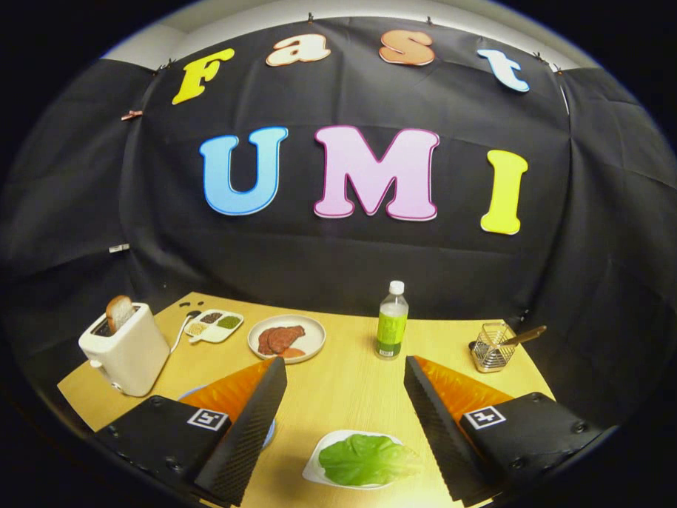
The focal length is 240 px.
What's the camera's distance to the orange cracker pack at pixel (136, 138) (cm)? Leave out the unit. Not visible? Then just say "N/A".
N/A
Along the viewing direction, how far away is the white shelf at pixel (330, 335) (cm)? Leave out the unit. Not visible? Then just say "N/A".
N/A
